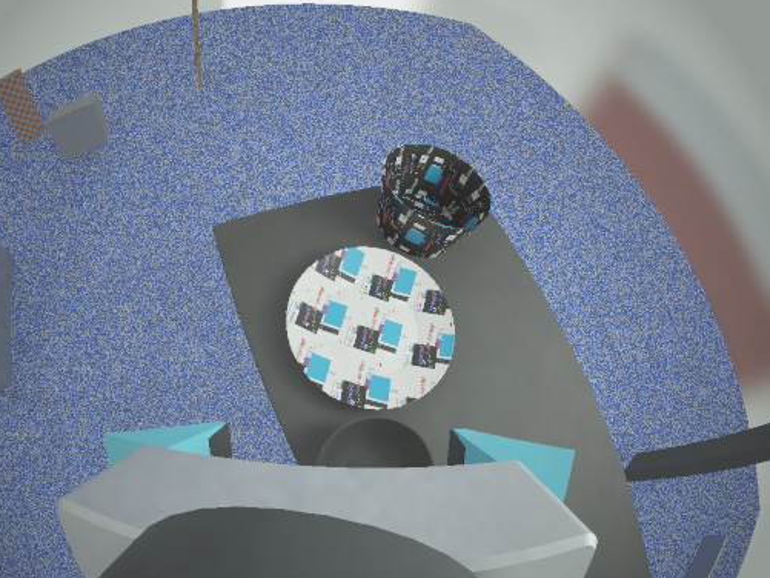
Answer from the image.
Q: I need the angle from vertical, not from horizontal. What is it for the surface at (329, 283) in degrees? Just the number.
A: 67
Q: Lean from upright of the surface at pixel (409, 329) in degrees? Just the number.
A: 89
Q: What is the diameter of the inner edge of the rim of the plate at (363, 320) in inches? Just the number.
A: 9.1
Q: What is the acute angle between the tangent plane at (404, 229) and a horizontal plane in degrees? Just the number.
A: 80
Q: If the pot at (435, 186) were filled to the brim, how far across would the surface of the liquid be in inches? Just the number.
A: 6.8
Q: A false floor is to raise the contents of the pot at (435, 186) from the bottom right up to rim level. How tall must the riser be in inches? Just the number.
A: 4.1
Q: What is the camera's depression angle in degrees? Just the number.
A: 58
